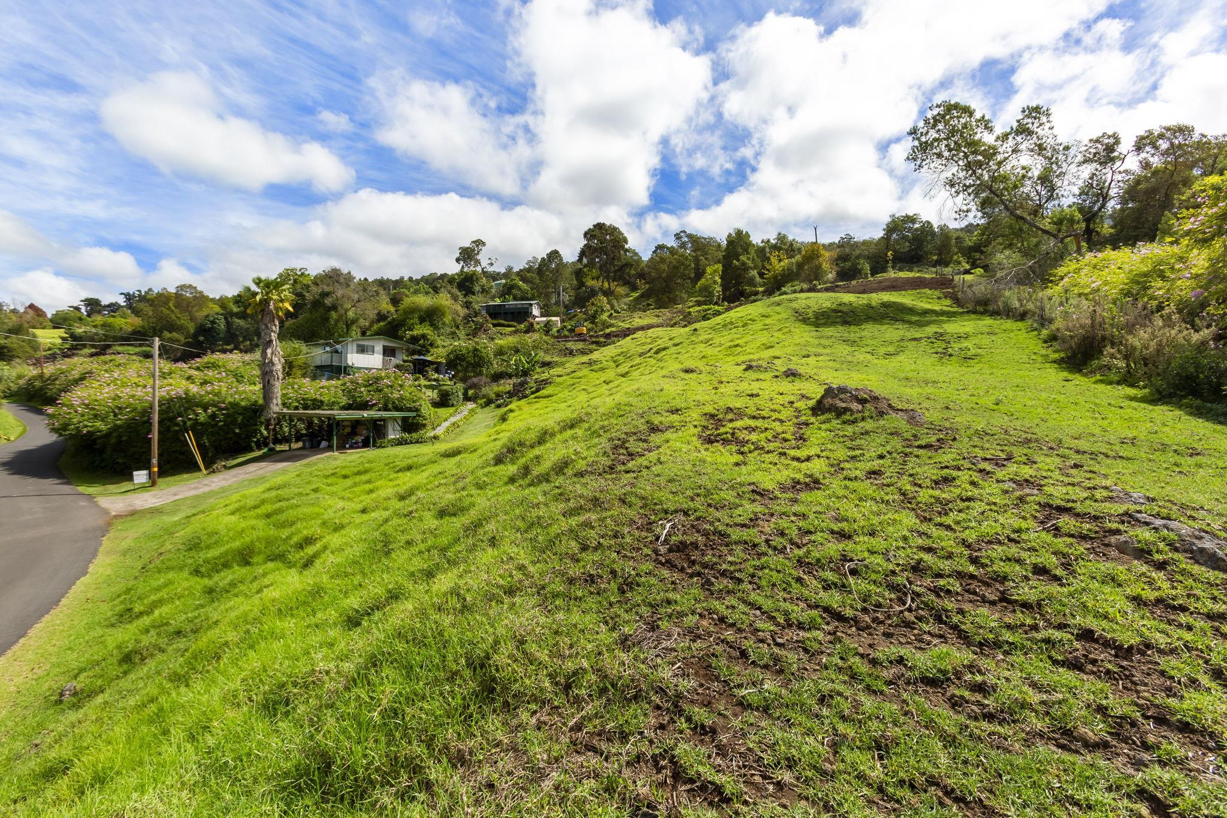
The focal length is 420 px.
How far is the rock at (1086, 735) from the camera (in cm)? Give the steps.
Edge pixels: (1072, 728), (1103, 746)
Actual span ≈ 23.1 cm
Apparent span = √((1103 - 1072)² + (746 - 728)²) = 36 px
Depth = focal length × actual span / apparent span = 420 × 23.1 / 36 = 269.5 cm
